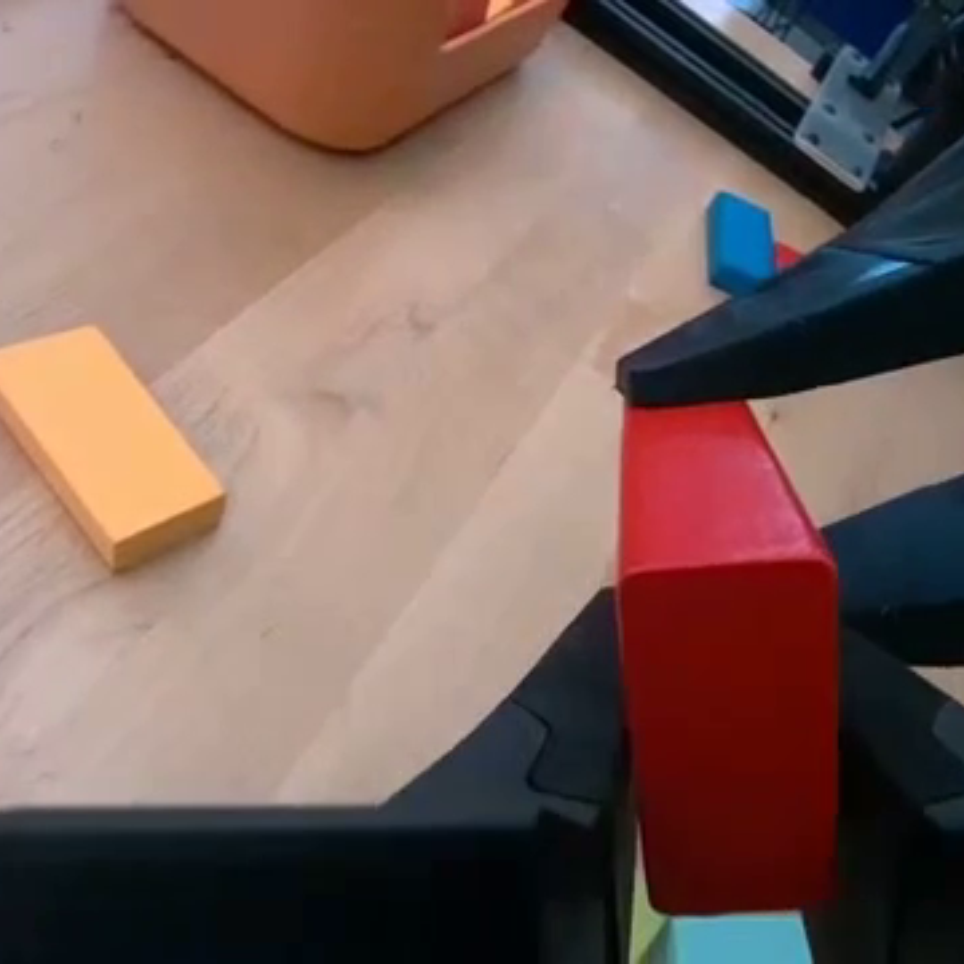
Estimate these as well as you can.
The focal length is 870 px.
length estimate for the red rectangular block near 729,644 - 5.2 cm.
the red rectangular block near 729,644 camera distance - 6.4 cm.
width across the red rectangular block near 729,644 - 1.6 cm.
